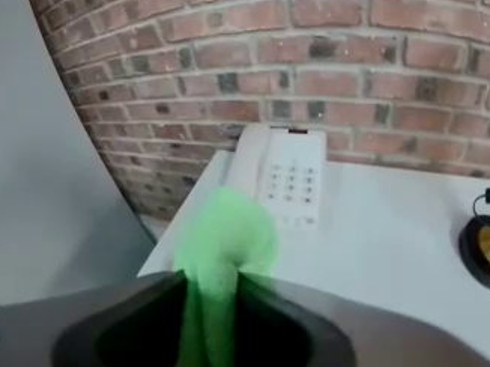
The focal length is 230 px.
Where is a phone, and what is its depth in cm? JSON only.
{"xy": [278, 164], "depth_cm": 38.9}
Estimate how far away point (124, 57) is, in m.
0.48
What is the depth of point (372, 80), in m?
0.33
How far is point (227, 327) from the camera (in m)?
0.09
